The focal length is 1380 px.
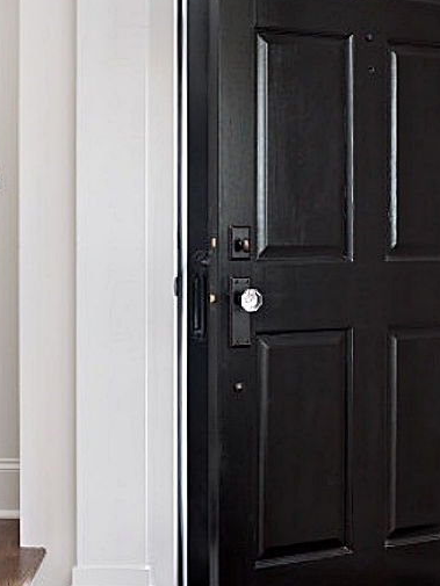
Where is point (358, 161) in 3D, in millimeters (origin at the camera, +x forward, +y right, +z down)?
(3776, 379, -360)

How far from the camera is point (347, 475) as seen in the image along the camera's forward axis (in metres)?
3.80

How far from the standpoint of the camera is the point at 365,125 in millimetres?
3783

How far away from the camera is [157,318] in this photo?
13.6ft

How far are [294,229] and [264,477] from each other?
2.20ft

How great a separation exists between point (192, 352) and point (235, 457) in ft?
2.15

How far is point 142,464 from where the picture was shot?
407cm

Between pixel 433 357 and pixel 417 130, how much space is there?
648 mm

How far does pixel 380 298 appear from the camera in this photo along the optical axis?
3823 mm

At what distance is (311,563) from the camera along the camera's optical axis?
3.74 meters

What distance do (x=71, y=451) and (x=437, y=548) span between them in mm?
1120

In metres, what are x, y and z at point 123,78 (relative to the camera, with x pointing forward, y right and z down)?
(4.05, -0.28, -0.63)

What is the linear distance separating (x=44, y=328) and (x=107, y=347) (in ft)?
0.68

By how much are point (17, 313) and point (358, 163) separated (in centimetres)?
133

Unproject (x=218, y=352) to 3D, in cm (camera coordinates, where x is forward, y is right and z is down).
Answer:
(359, 0, 15)

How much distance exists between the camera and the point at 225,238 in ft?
11.9

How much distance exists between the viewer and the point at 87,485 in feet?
13.4

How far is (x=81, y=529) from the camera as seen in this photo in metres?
4.08
